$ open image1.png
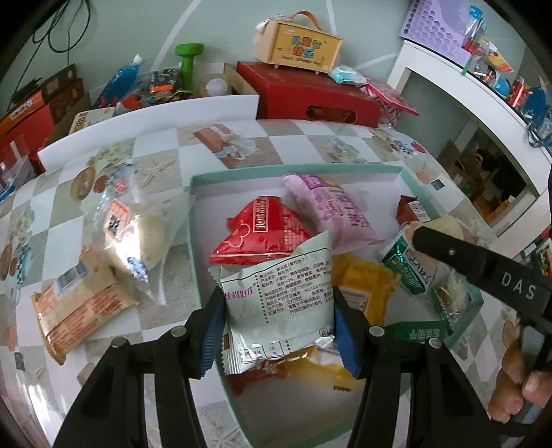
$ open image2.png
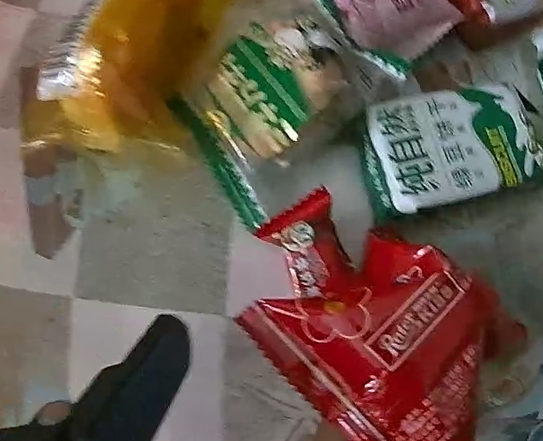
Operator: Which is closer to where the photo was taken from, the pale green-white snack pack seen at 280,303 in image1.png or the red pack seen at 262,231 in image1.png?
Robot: pale green-white snack pack
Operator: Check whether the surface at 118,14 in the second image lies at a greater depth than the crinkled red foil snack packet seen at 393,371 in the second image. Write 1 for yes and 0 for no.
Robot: 1
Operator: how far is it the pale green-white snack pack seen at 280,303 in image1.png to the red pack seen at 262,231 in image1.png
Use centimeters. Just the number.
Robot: 4.9
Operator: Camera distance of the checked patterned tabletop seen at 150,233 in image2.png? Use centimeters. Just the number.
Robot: 16.3
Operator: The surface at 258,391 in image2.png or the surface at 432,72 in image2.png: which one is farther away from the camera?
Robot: surface at 432,72 in image2.png
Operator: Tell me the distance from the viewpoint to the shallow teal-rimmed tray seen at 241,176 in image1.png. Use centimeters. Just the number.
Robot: 19.7
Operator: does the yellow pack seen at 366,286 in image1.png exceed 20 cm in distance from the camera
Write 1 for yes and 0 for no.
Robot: 0
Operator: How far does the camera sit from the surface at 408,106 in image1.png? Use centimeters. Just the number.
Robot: 47.3
